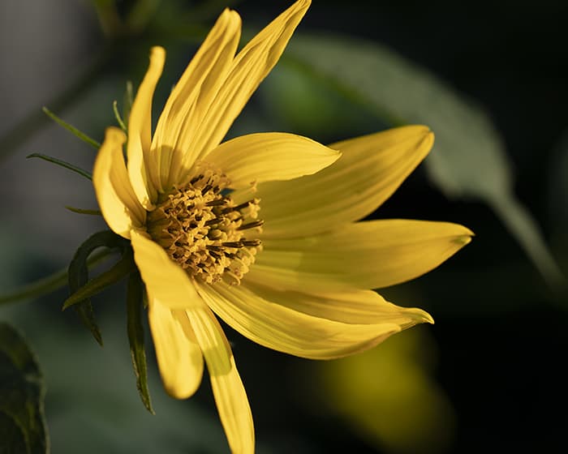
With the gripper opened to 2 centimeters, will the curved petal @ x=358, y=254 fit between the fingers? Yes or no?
yes

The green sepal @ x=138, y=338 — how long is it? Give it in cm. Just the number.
1.6

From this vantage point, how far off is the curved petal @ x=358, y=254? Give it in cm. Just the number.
16.7

